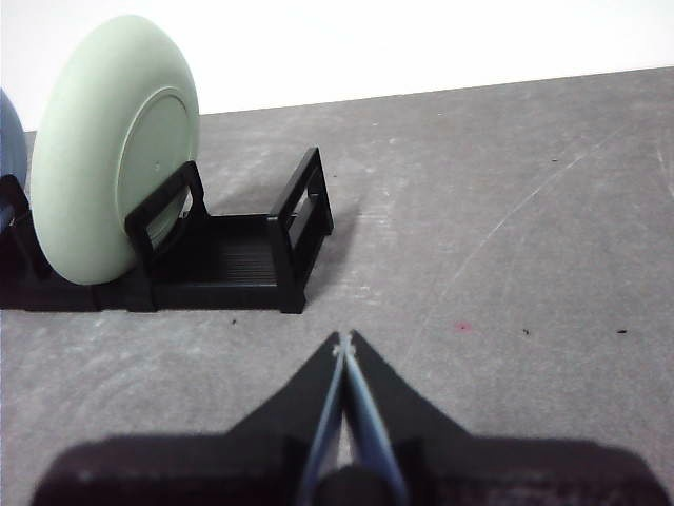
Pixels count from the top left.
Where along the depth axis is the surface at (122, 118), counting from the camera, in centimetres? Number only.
29.5

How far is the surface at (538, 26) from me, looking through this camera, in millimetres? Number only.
676

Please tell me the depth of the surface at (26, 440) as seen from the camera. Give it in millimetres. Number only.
276

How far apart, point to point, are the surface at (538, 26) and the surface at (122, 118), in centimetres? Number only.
60.9

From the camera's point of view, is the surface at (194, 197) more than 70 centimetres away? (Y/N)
N

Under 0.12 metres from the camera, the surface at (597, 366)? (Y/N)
N

